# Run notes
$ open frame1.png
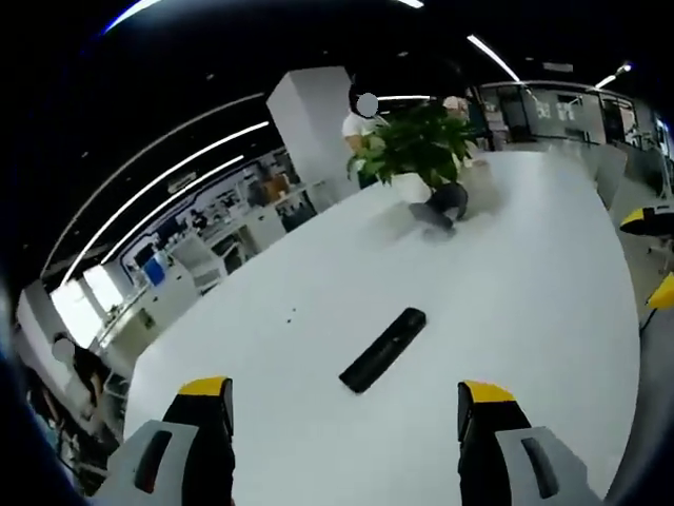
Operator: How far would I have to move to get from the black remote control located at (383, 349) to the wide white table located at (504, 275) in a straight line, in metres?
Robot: roughly 0.239 metres
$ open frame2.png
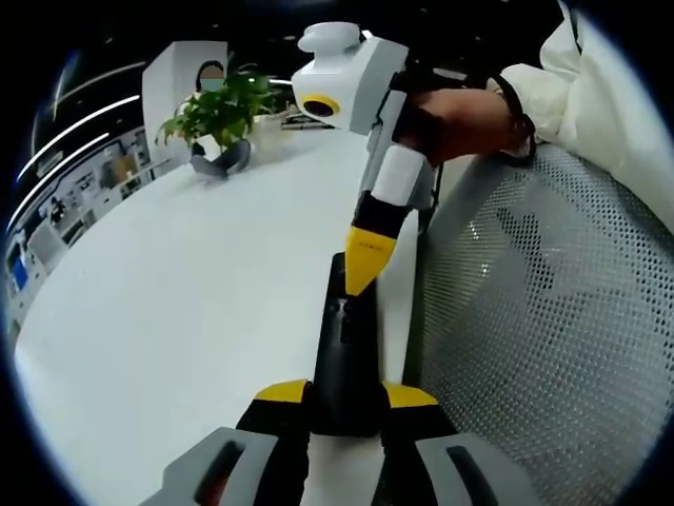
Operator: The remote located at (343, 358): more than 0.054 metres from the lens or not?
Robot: yes
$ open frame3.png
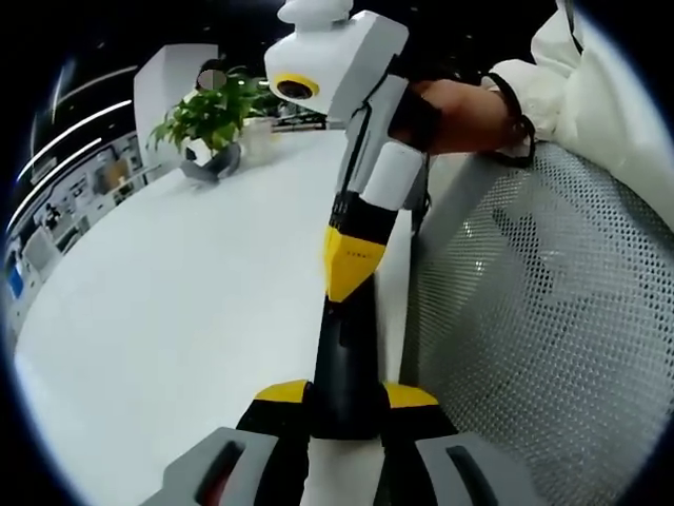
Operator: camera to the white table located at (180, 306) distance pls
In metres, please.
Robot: roughly 0.171 metres
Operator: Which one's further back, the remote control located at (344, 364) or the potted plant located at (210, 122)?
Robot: the potted plant
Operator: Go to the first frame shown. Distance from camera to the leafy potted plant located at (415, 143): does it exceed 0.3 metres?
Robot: yes
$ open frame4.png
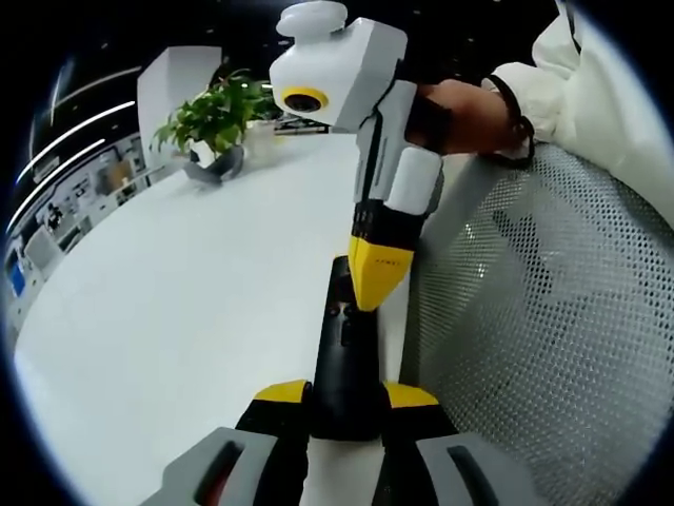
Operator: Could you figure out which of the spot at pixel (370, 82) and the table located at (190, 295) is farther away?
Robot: the table located at (190, 295)
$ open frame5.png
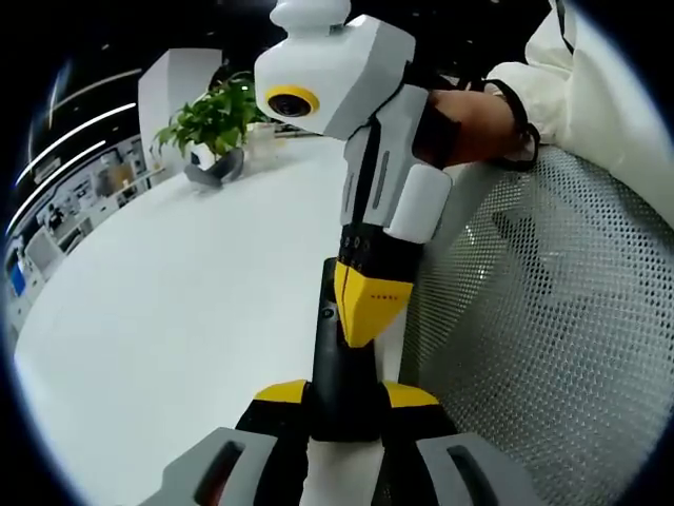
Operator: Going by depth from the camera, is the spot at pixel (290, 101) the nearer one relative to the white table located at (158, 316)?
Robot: yes
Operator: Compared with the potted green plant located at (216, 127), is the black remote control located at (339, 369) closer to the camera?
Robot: yes
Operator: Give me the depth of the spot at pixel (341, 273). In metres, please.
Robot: roughly 0.125 metres
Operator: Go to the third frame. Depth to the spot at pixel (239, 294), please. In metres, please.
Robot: roughly 0.185 metres
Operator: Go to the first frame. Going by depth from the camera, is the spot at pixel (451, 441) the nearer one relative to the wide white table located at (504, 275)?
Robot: yes
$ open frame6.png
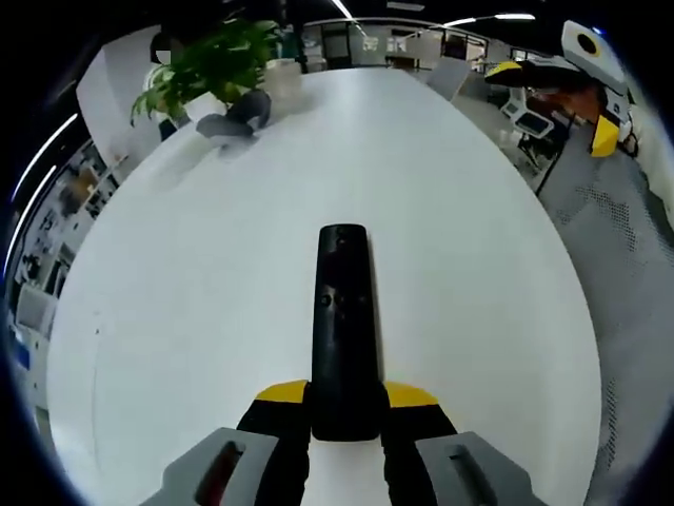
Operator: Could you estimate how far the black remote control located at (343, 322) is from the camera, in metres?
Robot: roughly 0.127 metres
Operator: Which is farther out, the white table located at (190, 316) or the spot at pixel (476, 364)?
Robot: the white table located at (190, 316)
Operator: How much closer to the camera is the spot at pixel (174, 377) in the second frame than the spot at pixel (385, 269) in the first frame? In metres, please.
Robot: 0.347 metres
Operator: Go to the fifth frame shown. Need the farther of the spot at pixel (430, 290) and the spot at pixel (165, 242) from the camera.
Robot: the spot at pixel (165, 242)
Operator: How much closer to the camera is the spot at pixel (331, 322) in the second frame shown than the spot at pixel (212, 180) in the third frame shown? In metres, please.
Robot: 0.286 metres
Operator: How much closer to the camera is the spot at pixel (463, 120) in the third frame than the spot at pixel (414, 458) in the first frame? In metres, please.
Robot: 0.058 metres
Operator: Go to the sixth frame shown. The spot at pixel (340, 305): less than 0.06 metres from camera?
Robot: no
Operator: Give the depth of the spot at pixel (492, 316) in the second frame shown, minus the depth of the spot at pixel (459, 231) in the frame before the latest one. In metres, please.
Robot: -0.053 metres
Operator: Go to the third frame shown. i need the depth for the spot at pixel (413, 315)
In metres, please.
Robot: roughly 0.182 metres
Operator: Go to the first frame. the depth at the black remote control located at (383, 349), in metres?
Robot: roughly 0.292 metres
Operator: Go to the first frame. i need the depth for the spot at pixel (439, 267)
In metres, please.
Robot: roughly 0.402 metres
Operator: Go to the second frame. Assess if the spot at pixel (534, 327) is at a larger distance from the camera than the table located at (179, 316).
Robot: no
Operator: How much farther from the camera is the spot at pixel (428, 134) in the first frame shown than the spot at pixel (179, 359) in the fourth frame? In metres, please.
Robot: 0.321 metres
